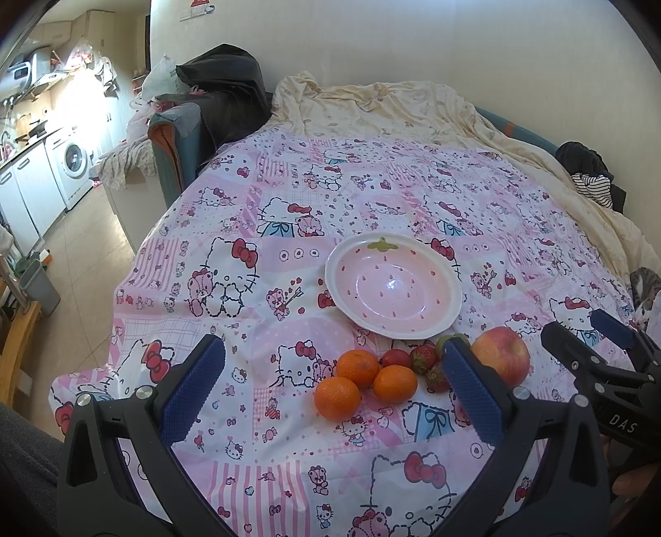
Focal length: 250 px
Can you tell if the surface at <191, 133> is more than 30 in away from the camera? no
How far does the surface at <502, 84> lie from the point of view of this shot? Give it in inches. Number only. 38.0
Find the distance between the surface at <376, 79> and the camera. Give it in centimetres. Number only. 128.6
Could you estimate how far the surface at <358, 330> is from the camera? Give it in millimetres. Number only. 296
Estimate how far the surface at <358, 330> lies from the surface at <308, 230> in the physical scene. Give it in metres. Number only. 0.181
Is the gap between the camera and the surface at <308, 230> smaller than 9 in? no
